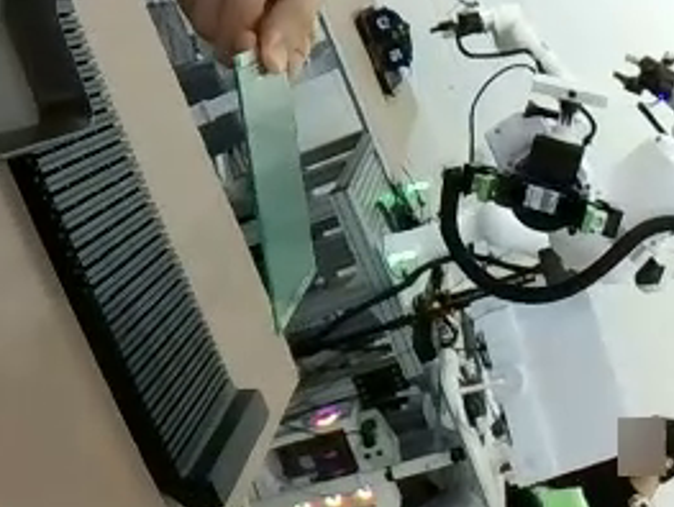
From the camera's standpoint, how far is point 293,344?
275.0 centimetres

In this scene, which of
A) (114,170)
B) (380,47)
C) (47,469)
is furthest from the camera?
(380,47)

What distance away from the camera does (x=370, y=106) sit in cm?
253.8

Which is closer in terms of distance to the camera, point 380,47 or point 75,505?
point 75,505

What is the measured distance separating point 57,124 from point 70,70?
4.9 cm

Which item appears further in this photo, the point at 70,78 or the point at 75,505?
the point at 70,78

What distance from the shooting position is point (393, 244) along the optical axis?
8.819 ft

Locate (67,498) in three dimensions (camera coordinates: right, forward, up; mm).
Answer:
(-186, 613, -171)

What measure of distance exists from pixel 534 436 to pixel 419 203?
0.844 m

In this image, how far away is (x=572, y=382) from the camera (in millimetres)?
2703

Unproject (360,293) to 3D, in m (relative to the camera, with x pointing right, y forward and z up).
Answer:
(0.067, 2.667, -0.114)

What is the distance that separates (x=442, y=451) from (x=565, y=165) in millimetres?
2042

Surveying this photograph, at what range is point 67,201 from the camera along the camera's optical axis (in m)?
0.706

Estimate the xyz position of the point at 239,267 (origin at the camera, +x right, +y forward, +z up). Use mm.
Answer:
(-112, 1071, -16)

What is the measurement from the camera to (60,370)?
657mm

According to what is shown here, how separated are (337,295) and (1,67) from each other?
2.062m

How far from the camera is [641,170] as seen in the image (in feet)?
3.232

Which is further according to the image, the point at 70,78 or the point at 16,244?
the point at 70,78

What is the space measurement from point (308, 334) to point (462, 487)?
80.6cm

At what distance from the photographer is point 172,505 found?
0.754 meters

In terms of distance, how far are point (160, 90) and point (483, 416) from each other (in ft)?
6.651

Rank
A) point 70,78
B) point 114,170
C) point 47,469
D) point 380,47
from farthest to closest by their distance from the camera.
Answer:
point 380,47 > point 114,170 > point 70,78 > point 47,469

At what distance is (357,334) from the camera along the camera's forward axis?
2643mm
